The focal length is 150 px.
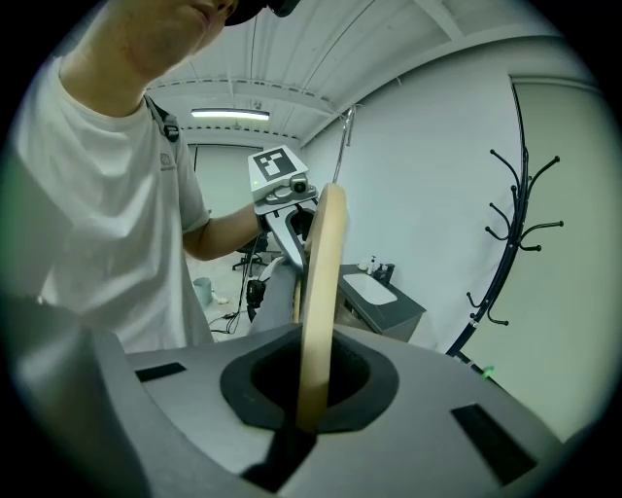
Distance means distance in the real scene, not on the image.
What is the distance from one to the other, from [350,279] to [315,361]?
1.194 m

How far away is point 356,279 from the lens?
121.1 centimetres

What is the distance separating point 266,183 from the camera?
7.80 inches

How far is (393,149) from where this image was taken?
118.4cm

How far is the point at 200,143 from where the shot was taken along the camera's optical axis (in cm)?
300.5

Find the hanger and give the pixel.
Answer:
[321,292]

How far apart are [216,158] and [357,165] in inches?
155.01

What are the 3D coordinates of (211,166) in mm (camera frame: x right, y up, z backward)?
(-2830, 2245, -3371)

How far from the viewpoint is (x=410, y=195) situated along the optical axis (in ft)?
3.461

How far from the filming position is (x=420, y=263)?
0.971 metres

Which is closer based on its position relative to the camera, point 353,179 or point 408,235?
point 408,235

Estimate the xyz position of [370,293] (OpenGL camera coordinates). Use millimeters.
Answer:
(448, -356, -1036)

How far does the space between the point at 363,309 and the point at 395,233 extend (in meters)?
0.754

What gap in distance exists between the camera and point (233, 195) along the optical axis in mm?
3850

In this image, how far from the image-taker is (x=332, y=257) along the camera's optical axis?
0.086m

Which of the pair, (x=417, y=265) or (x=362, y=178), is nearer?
(x=417, y=265)

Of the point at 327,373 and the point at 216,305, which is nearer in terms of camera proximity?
the point at 327,373

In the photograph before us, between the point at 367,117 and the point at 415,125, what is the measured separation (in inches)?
33.07
